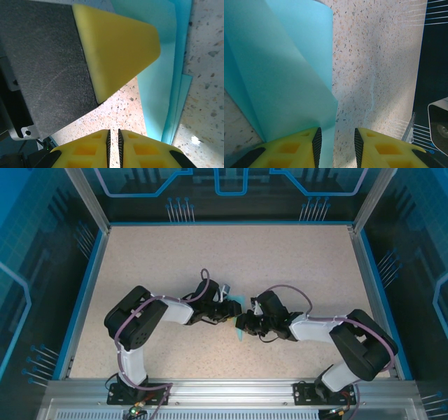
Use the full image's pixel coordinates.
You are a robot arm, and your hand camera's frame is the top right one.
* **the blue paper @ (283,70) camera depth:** 2.8 inches
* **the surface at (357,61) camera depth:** 5.4 inches
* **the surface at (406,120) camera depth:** 17.8 inches
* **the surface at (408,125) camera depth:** 20.6 inches
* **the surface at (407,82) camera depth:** 14.4 inches
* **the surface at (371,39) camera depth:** 6.0 inches
